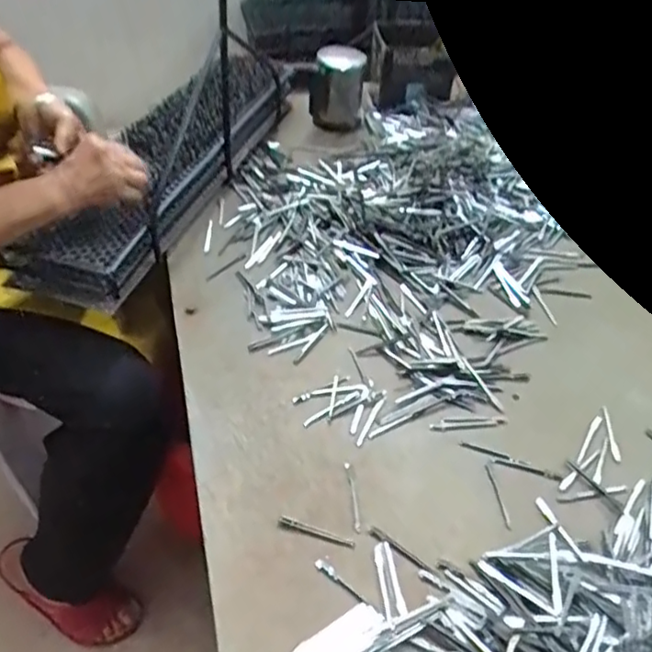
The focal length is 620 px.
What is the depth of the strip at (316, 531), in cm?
52.5
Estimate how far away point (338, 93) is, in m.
0.984
